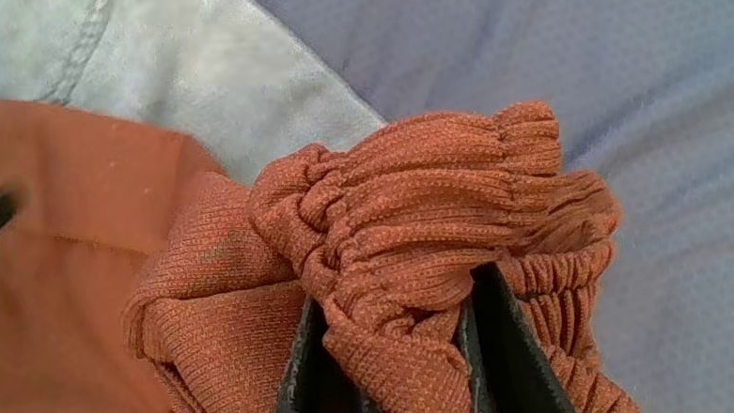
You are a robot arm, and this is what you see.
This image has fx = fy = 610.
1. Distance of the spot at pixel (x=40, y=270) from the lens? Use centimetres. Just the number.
29.8
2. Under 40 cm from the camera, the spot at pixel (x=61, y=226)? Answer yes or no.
Yes.
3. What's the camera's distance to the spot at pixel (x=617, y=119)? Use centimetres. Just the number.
35.3
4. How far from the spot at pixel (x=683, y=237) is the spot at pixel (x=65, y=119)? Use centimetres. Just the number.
33.4
